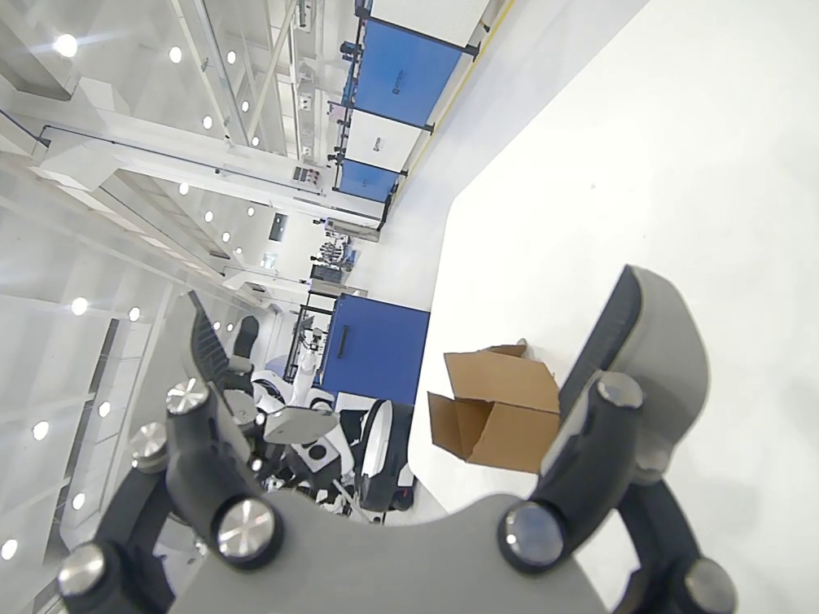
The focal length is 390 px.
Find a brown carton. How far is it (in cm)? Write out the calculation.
Position in the image: (497, 403)
Endpoints: (493, 348), (493, 467)
Span in pixels = 467 - 348 = 119 px
Actual span ~ 11.7 cm
Depth = focal length * actual span / span in pixels = 390 * 11.7 / 119 = 38.3 cm
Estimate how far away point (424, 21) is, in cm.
361.4
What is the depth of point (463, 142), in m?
3.723
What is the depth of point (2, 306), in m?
3.795
